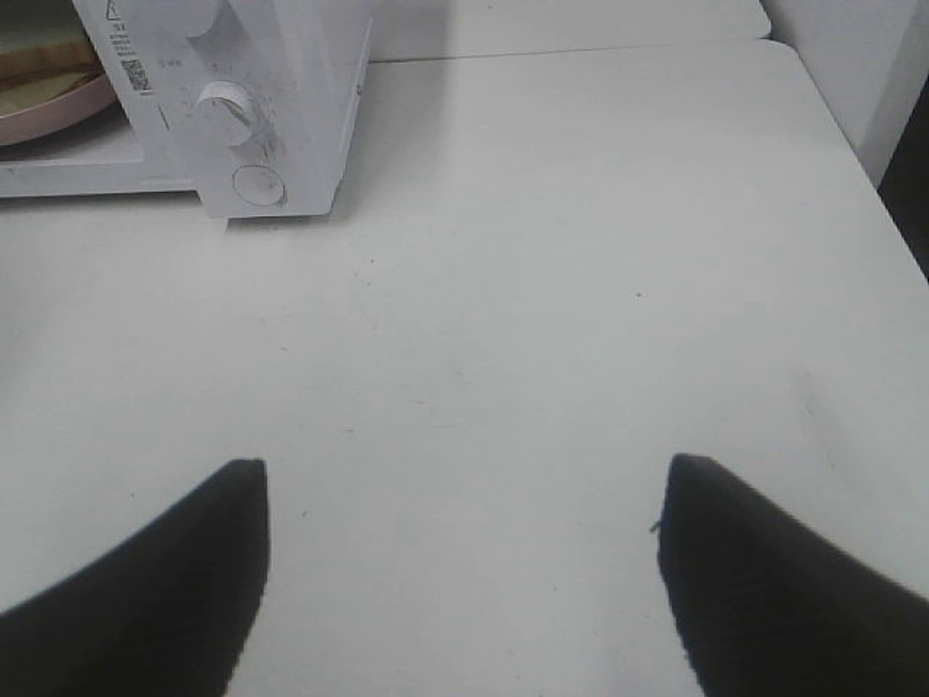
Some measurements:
Prompt: Hit the round button at (256, 185) sideways toward the nearest side edge of the frame. Which way is that, left or right?
Response: left

Prompt: Suppose the gripper grabbed at its current spot and missed the round button at (256, 185); from the camera's view, was the round button at (256, 185) to the left or right of the miss?
Response: left

